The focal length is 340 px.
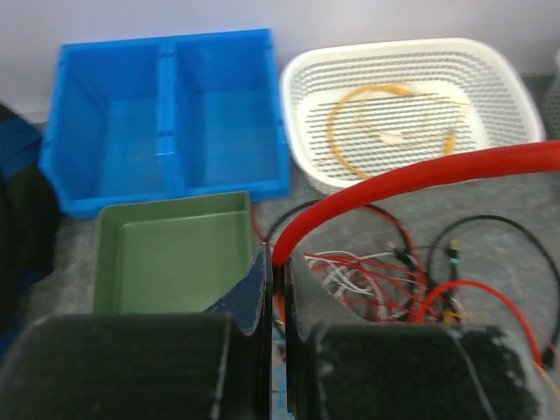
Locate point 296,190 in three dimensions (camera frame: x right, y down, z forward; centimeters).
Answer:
(1.7, -3.2, 52.8)

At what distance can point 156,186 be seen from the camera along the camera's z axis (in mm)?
523

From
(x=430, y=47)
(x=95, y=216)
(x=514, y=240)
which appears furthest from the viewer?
(x=430, y=47)

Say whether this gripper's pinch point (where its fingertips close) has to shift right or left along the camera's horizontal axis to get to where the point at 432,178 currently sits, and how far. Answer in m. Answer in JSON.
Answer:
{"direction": "right", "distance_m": 0.033}

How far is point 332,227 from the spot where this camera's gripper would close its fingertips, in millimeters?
363

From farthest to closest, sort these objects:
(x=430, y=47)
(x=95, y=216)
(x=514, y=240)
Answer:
(x=430, y=47) > (x=514, y=240) > (x=95, y=216)

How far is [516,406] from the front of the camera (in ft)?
0.095

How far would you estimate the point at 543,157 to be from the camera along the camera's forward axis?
6.3 cm

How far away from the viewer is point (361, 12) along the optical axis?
501 millimetres

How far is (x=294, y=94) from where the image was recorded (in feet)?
1.766

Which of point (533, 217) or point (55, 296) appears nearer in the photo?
point (55, 296)

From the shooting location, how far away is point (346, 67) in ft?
1.813

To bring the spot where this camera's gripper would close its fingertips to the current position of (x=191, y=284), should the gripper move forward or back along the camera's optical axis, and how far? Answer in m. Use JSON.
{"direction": "forward", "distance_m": 0.318}

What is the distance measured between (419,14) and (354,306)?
44.2cm

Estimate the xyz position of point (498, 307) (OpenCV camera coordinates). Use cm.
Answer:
(29.2, 13.2, 46.4)

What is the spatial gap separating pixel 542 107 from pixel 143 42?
25.94 inches

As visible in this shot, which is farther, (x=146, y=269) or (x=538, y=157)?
(x=146, y=269)

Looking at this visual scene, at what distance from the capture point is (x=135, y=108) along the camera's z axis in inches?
22.77

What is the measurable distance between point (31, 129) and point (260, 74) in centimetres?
33.5

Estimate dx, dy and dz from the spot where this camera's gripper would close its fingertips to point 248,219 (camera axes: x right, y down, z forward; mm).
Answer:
(-45, -8, 302)

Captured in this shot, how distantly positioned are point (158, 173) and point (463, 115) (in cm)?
51.3

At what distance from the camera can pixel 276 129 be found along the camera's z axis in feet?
1.439

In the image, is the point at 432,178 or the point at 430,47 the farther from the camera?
the point at 430,47

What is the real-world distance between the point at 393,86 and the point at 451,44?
4.12 inches

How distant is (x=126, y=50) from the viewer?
0.494 meters

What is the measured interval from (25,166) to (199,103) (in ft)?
0.905

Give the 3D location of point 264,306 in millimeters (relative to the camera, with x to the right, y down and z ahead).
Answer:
(-5, 23, 83)
